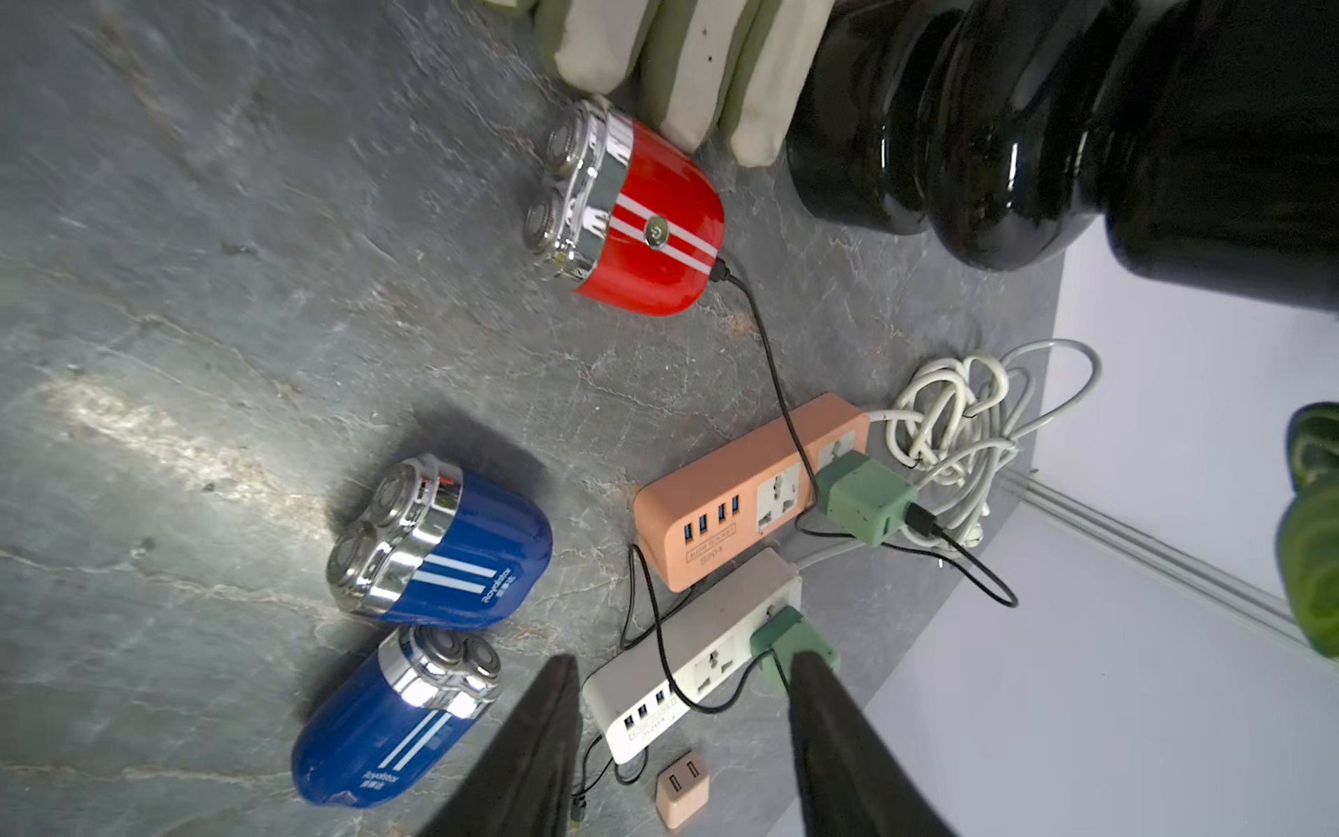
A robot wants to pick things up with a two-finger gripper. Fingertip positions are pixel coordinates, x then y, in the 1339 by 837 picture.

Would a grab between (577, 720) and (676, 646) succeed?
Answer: Yes

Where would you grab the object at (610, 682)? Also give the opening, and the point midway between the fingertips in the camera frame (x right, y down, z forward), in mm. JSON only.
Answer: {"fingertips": [[577, 729], [675, 643]], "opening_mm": 74, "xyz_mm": [-29, 160, 296]}

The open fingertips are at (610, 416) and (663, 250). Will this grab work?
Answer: No

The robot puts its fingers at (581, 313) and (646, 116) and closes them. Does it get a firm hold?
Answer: Yes

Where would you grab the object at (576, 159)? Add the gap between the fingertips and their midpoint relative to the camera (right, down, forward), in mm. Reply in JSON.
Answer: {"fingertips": [[587, 324], [653, 107]], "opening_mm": 77, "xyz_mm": [-21, -67, 177]}

